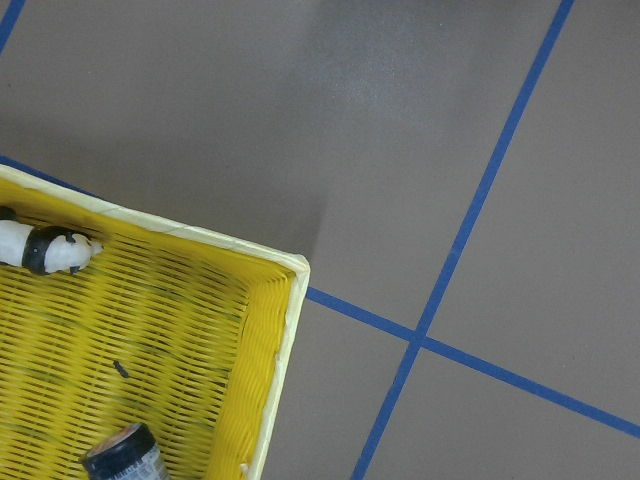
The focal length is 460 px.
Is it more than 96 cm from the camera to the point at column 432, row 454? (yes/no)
No.
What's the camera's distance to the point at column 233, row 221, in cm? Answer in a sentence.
The camera is 37.7 cm from the point at column 233, row 221.
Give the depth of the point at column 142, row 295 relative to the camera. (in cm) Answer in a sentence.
The point at column 142, row 295 sits about 36.0 cm away.
